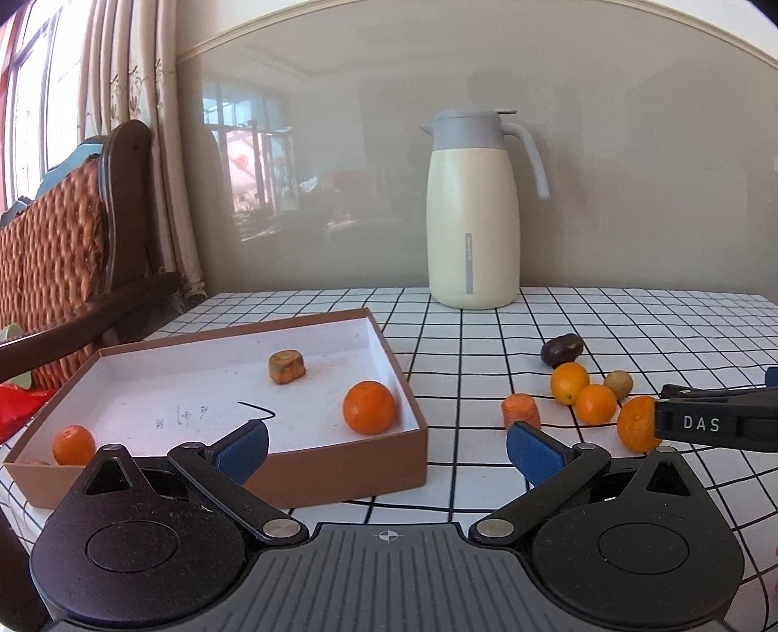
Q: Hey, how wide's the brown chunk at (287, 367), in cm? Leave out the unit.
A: 3.3
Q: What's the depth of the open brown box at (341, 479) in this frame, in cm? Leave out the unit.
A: 19.2
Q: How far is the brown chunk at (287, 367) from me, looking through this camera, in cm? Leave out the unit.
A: 31.9
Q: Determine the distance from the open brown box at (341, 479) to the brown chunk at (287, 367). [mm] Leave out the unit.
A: 152
